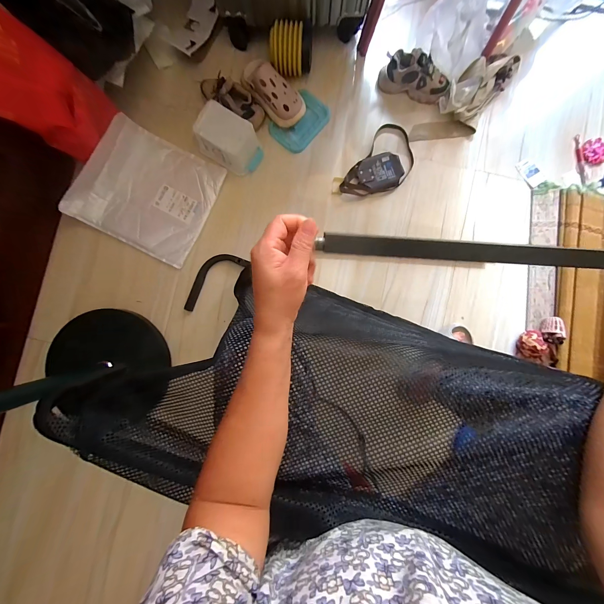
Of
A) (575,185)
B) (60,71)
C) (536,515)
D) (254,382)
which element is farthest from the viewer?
(575,185)

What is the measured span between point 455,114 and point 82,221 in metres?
1.148

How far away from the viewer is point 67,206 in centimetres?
76.4

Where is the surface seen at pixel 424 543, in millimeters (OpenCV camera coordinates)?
(109, 215, 235)

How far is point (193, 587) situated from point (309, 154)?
0.896m

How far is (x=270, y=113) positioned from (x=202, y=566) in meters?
0.947

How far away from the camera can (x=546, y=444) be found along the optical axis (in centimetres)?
31.4

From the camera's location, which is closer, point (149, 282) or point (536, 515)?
point (536, 515)

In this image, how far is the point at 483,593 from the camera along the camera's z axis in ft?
0.653

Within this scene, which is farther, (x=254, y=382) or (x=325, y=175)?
(x=325, y=175)

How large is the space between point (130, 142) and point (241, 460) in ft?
2.991

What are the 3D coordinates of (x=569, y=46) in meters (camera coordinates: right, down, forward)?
(0.831, -0.795, 0.820)

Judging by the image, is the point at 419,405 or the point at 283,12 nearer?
the point at 419,405

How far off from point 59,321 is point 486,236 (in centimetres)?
130.5

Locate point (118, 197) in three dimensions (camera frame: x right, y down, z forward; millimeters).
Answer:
(-553, -316, 793)

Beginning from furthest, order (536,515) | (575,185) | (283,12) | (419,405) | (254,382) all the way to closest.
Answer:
(575,185) → (283,12) → (419,405) → (536,515) → (254,382)

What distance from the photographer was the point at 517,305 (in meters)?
0.789

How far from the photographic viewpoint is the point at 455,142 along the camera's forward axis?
0.803m

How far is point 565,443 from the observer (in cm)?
30.0

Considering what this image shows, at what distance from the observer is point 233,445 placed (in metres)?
0.258

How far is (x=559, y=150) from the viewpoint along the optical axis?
0.813 meters

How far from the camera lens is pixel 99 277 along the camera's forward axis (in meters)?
0.808

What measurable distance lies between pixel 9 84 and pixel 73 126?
0.401ft
